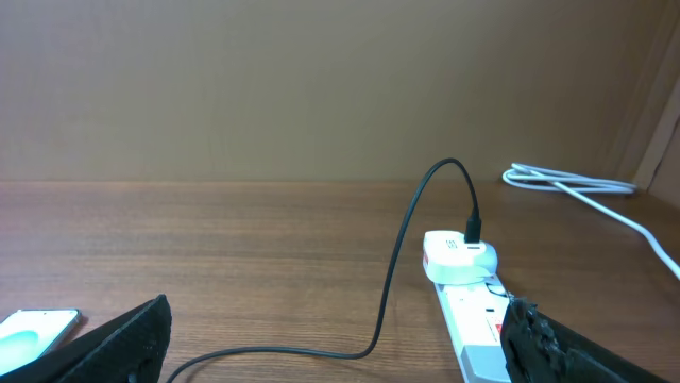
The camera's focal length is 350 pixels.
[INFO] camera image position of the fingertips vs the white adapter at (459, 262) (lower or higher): lower
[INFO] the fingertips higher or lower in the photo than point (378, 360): higher
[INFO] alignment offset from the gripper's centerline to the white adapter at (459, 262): right 11.6 centimetres / down 12.8 centimetres
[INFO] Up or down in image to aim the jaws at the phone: down
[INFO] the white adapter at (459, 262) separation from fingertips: 26.5 centimetres
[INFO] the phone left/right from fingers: left 27.7 centimetres
